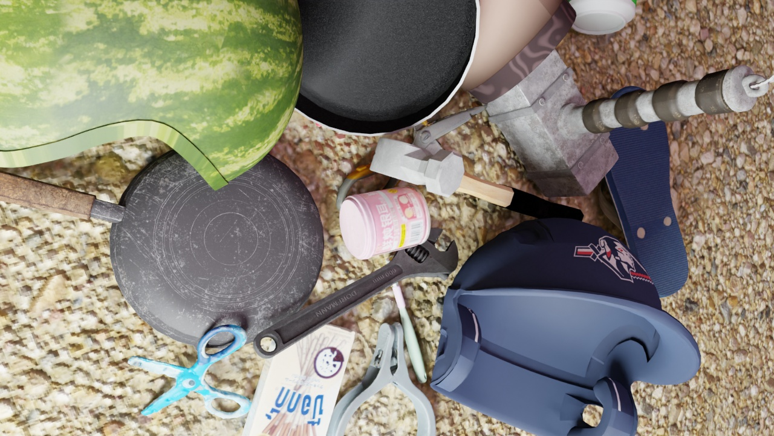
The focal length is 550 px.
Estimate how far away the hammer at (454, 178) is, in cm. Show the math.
Edges: (375, 150), (581, 219)
Actual size parallel to the image plane ≈ 24.5 cm
Apparent size = √((581 - 375)² + (219 - 150)²) = 217 px
Distance = focal length × actual size / apparent size = 550 × 24.5 / 217 = 62.1 cm
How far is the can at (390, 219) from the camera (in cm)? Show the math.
Edges: (340, 232), (428, 209)
Actual size parallel to the image plane ≈ 9.5 cm
Apparent size = √((428 - 340)² + (232 - 209)²) = 91 px
Distance = focal length × actual size / apparent size = 550 × 9.5 / 91 = 57.4 cm
